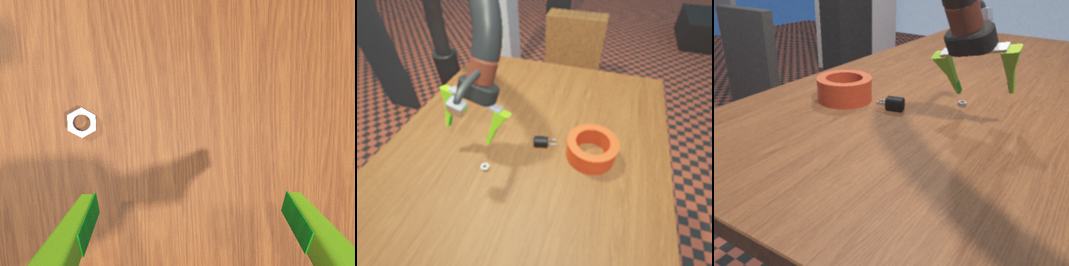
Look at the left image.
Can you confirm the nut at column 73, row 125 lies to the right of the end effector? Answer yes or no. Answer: No
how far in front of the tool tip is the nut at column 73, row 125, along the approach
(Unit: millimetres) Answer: 41 mm ahead.
